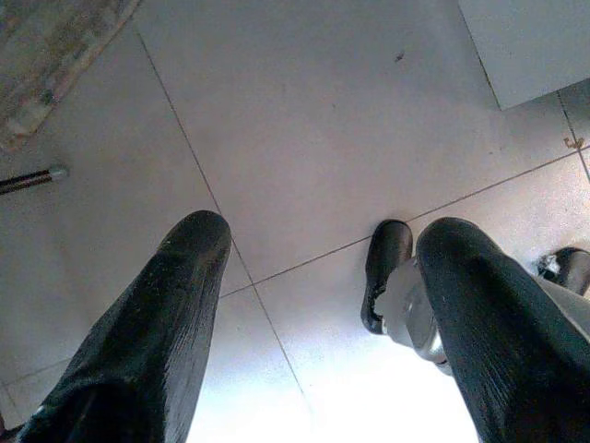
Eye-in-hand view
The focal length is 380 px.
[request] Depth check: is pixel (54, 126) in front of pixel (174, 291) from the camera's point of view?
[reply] no
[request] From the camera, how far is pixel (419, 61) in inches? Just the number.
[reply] 23.5
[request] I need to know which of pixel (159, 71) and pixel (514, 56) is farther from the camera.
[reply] pixel (159, 71)
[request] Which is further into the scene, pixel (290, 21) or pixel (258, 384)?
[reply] pixel (258, 384)
